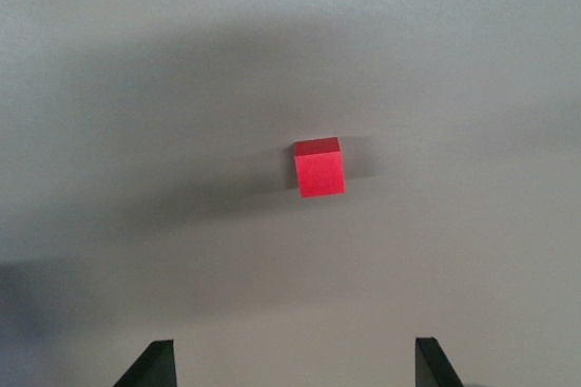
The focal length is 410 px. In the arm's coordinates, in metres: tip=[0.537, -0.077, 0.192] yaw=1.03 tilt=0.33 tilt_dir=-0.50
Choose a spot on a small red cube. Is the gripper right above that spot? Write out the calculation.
Small red cube: pixel (318, 165)
Going straight down, the gripper lands at: (303, 183)
Gap right in the picture ≈ 0.012 m
Gap up in the picture ≈ 0.014 m
Picture right, in the arm's axes = (cos(yaw), sin(yaw)) = (cos(1.03), sin(1.03)) = (0.515, 0.857)
Picture up, in the arm's axes = (-sin(yaw), cos(yaw)) = (-0.857, 0.515)
Move = gap right × picture right + gap up × picture up = 0.012 × (0.515, 0.857) + 0.014 × (-0.857, 0.515) = (-0.006, 0.017) m
Target = tip + move = (0.537, -0.077) + (-0.006, 0.017) = (0.531, -0.060) m
Length of the move = √((-0.006)² + 0.017²) = 0.018 m
Lined up (within 0.02 m)? 0.018 < 0.02, so yes
